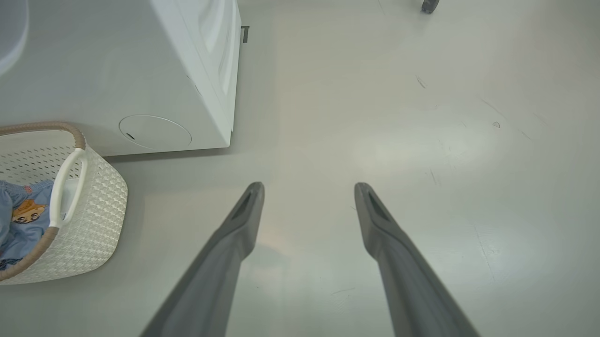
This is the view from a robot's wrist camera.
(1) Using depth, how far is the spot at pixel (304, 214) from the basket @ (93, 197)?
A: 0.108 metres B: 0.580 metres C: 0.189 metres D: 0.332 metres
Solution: D
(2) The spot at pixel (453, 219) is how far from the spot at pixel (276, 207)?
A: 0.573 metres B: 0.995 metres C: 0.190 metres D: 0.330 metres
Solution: D
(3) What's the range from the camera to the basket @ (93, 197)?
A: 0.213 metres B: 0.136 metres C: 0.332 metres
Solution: C
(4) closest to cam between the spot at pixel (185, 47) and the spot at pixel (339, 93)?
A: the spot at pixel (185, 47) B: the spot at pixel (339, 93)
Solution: A
